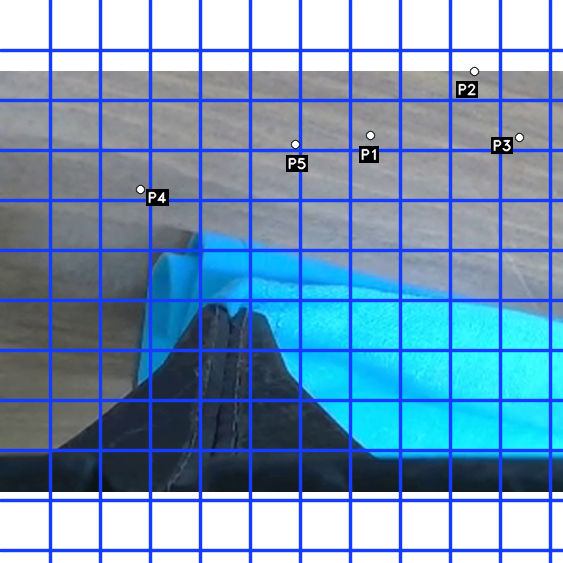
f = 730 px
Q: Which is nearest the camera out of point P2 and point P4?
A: point P4
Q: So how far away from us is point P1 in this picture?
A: 8 inches
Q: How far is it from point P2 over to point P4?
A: 4 inches
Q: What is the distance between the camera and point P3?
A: 9 inches
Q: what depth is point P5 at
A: 8 inches
